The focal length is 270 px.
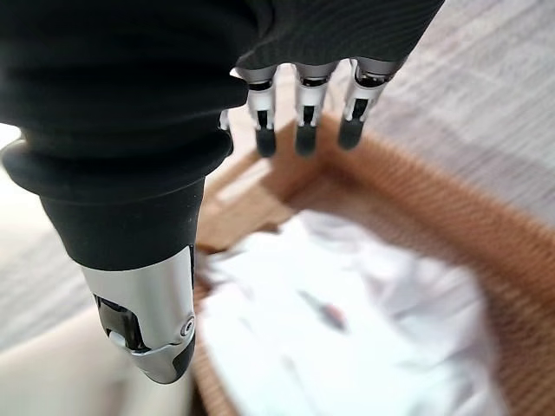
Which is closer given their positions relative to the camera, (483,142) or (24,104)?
(24,104)

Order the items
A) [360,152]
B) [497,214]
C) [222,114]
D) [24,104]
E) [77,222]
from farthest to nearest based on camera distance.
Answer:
1. [360,152]
2. [497,214]
3. [222,114]
4. [77,222]
5. [24,104]

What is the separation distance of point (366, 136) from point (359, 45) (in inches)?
8.84

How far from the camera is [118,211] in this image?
0.237 feet

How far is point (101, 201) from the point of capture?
0.209 ft

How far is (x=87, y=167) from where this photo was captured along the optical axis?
6.0cm

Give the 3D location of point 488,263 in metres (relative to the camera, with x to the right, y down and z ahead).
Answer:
(0.211, 0.039, 0.259)

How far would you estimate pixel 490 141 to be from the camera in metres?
0.410

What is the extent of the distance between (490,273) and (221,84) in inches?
12.22

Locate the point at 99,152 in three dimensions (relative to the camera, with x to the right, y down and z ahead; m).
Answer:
(-0.036, -0.015, 0.060)

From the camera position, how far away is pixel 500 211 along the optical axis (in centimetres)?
21.9

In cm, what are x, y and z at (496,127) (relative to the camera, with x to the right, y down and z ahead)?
(35.2, -14.3, 41.7)

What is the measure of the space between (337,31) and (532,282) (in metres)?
0.284

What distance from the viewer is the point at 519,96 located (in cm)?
42.8

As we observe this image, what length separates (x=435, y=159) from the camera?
0.426m

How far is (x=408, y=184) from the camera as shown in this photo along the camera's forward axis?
281 mm

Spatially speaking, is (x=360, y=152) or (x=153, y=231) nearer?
(x=153, y=231)

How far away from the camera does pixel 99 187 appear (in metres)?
0.061

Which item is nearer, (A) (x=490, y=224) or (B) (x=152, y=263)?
(B) (x=152, y=263)

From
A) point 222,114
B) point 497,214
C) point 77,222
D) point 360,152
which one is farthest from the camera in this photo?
point 360,152

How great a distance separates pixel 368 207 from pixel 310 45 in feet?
0.904
